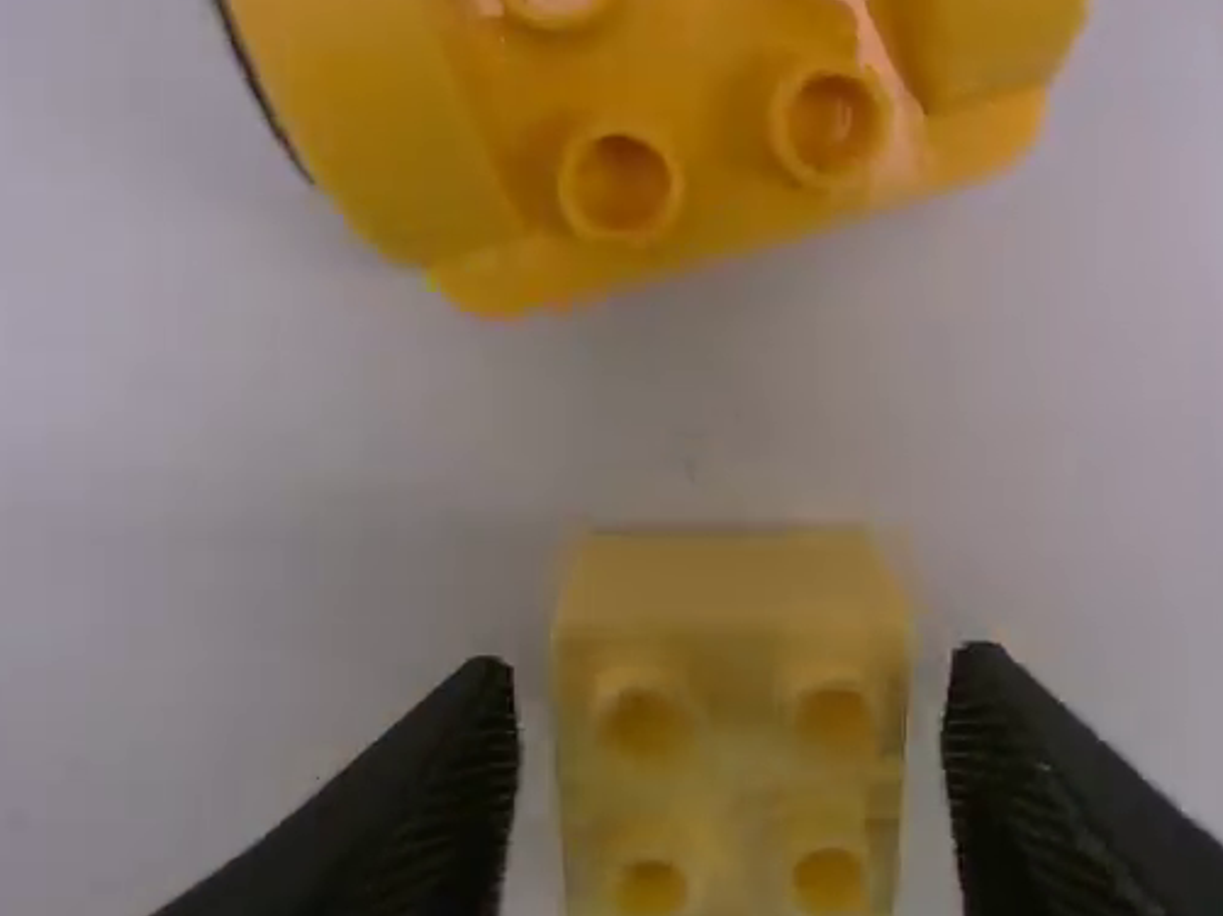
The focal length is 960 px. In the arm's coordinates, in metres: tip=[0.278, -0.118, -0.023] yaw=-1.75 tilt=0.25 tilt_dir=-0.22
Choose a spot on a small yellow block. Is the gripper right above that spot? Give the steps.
Small yellow block: at (729, 607)
Where the gripper would land: (734, 705)
Gap right in the image ≈ 0.000 m
Gap up in the image ≈ 0.013 m
Image right, in the arm's axes = (cos(yaw), sin(yaw)) = (cos(-1.75), sin(-1.75)) = (-0.178, -0.984)
Image up, in the arm's axes = (-sin(yaw), cos(yaw)) = (0.984, -0.178)
Move = gap right × image right + gap up × image up = 0.000 × (-0.178, -0.984) + 0.013 × (0.984, -0.178) = (0.013, -0.002) m
New position = tip + move = (0.278, -0.118) + (0.013, -0.002) = (0.291, -0.120) m
Length of the move = √(0.013² + (-0.002)²) = 0.013 m
Lined up (within 0.02 m)? 0.013 < 0.02, so yes
